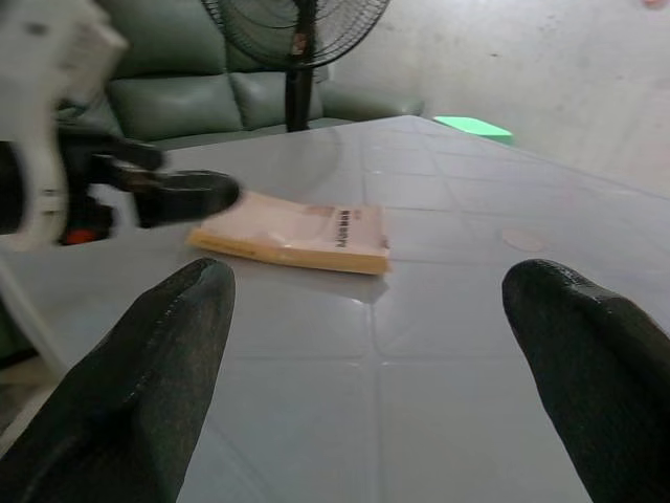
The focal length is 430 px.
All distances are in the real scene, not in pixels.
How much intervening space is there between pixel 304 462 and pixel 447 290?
0.617 feet

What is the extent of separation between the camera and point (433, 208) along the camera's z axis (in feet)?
1.58

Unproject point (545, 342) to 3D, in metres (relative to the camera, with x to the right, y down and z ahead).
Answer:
(0.042, 0.019, 0.084)

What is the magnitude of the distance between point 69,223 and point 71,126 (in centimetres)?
5.0

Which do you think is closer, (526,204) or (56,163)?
(56,163)

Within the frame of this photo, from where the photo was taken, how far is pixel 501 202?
525 mm

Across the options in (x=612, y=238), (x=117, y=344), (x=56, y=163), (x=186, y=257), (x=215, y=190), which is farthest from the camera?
(x=612, y=238)

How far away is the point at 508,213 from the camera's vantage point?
0.50 m

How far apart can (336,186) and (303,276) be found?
20.1 cm

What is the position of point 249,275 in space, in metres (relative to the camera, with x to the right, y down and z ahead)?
(-0.062, 0.021, 0.316)

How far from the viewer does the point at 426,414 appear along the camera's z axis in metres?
0.22

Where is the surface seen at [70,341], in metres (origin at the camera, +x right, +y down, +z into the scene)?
(-0.145, 0.052, 0.234)

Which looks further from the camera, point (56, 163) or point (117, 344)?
point (56, 163)

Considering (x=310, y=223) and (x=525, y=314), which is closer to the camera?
(x=525, y=314)

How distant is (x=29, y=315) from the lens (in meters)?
0.25

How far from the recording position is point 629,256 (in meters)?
0.44

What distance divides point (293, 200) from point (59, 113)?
265mm

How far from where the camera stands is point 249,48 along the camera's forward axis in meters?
0.86

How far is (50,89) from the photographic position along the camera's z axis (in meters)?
0.18

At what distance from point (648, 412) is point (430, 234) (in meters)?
0.36

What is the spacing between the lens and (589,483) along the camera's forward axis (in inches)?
2.84

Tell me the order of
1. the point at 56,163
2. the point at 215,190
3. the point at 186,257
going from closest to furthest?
the point at 56,163 < the point at 215,190 < the point at 186,257

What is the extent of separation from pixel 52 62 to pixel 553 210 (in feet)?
1.73
